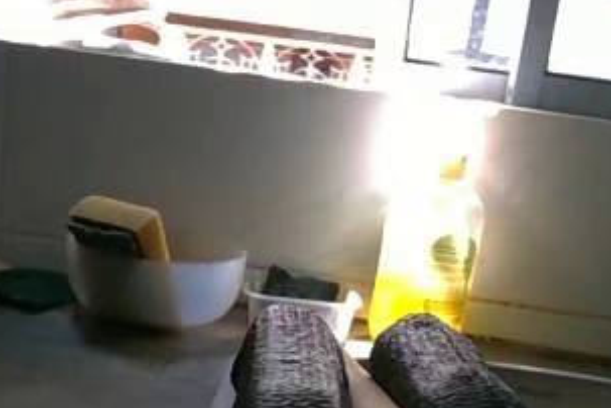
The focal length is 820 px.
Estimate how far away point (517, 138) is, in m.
0.667
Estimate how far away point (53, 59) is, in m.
0.692
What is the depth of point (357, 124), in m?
0.675
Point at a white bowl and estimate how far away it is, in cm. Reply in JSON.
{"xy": [119, 287], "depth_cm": 58.0}
